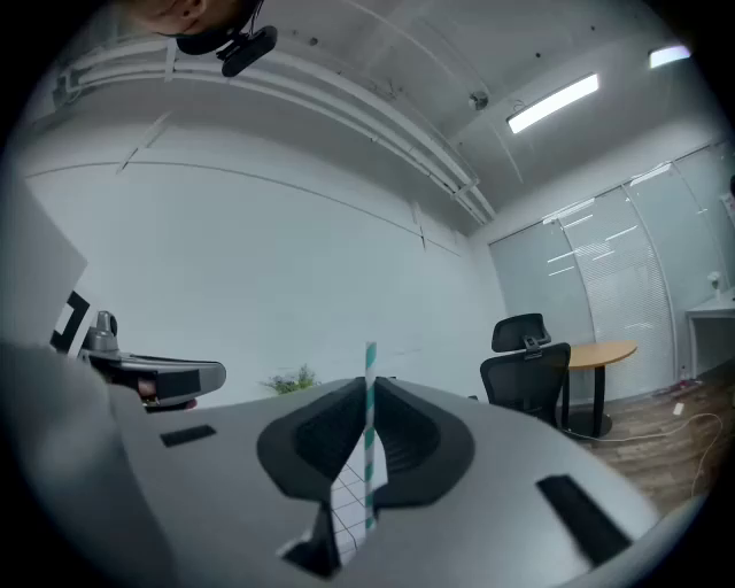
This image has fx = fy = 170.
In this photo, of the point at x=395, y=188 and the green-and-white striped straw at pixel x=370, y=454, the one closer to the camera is the green-and-white striped straw at pixel x=370, y=454.
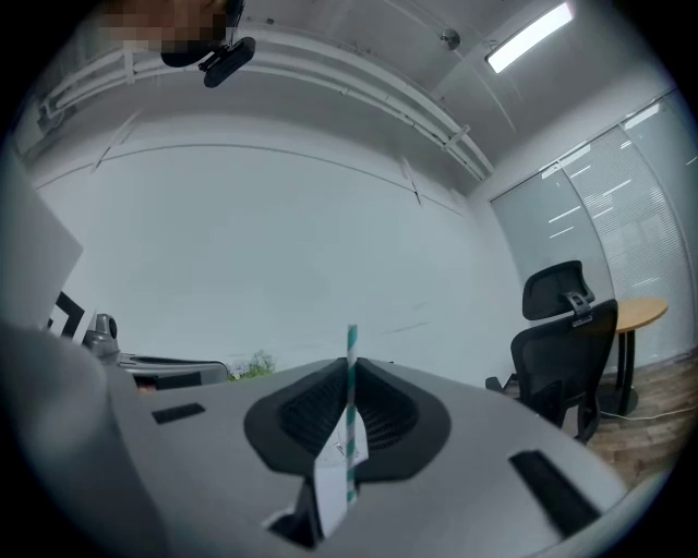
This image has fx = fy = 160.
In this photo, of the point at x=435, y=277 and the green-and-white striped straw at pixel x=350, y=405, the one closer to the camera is the green-and-white striped straw at pixel x=350, y=405.
